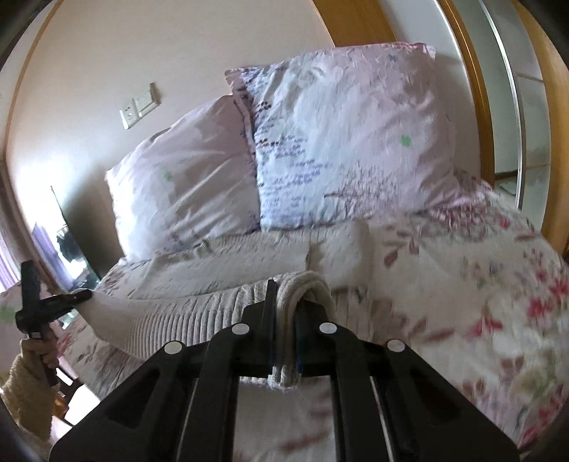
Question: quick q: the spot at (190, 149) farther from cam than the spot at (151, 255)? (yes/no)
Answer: no

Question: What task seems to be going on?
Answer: Someone seems to be folding or spreading a pale cloth on a bed using hand-held grippers.

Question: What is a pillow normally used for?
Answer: It is normally used to support the head while resting or sleeping.

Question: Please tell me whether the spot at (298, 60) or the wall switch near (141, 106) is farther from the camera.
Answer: the wall switch near (141, 106)

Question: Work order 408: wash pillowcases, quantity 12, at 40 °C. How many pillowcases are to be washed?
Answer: The work order lists 12 pillowcases to be washed.

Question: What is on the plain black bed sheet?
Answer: The sheet isn't plain black; it's pale with a floral print.

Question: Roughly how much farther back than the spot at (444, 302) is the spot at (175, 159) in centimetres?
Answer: 25.9 centimeters

